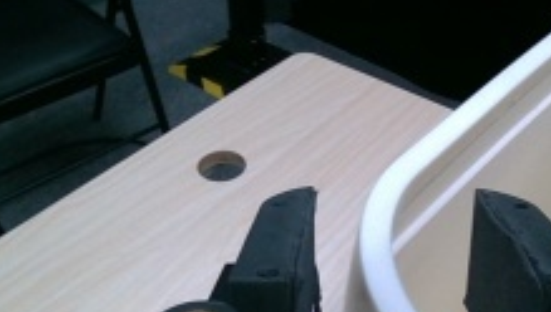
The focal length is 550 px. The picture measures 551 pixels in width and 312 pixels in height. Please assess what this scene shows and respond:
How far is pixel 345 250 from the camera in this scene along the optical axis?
1.600 feet

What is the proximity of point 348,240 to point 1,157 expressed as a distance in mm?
1355

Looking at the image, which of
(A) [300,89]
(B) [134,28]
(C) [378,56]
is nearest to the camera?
(A) [300,89]

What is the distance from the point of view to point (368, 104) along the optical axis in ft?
2.183

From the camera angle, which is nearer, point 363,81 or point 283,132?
point 283,132

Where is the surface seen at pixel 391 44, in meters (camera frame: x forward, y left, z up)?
(1.591, -0.339, 0.323)

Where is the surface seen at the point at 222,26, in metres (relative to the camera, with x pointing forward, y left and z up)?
(2.186, 0.190, 0.489)

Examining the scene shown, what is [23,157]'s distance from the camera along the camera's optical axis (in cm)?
158.7

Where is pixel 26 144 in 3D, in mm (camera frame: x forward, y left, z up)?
(1625, 681, 26)

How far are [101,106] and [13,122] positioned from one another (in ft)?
0.798

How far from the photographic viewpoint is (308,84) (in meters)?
0.703

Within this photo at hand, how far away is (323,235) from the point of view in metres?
0.502

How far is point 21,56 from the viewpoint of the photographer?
1.170 meters

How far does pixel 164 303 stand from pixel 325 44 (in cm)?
143.1

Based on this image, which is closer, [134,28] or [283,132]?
[283,132]

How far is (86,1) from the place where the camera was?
7.673 ft

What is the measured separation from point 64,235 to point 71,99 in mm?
1367

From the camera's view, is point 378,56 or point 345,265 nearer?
point 345,265

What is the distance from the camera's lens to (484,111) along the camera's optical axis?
13.9cm

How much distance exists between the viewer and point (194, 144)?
61.2 cm

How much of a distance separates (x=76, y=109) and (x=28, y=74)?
0.640 m

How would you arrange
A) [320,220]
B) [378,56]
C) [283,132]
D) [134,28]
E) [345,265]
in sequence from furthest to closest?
[378,56] > [134,28] > [283,132] > [320,220] > [345,265]

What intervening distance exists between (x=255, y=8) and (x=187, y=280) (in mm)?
1456
